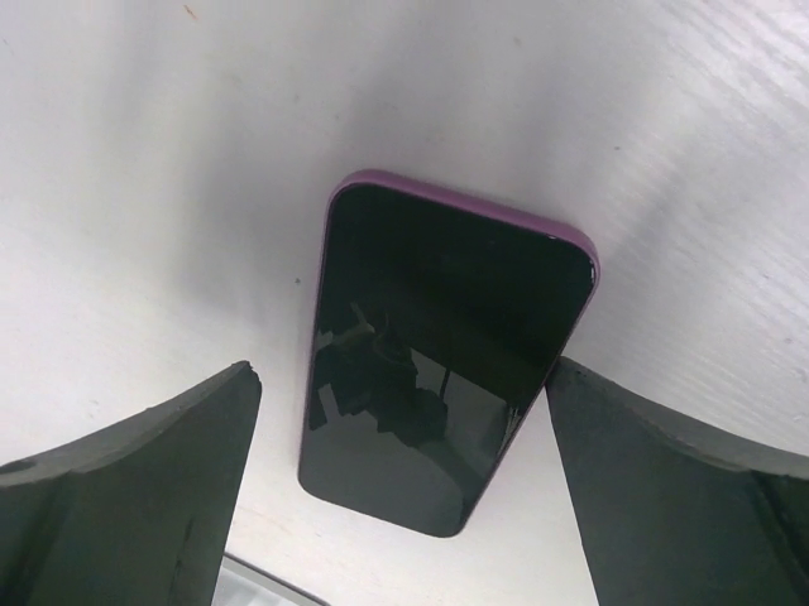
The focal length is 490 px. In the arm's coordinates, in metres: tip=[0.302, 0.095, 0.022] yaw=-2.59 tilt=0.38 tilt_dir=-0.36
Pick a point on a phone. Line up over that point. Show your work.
Phone: at (453, 297)
Where the gripper would land: (405, 356)
Error right in the image: about 0.013 m
Error up in the image: about 0.024 m
Image right, in the arm's axes = (cos(yaw), sin(yaw)) = (cos(-2.59), sin(-2.59)) = (-0.852, -0.524)
Image up, in the arm's axes = (-sin(yaw), cos(yaw)) = (0.524, -0.852)
Move = error right * image right + error up * image up = 0.013 * (-0.852, -0.524) + 0.024 * (0.524, -0.852) = (0.002, -0.027) m
New position = tip + move = (0.302, 0.095) + (0.002, -0.027) = (0.304, 0.068) m
Length of the move = sqrt(0.002^2 + (-0.027)^2) = 0.027 m
Lined up before moving (within 0.02 m)? 0.027 >= 0.02, so no
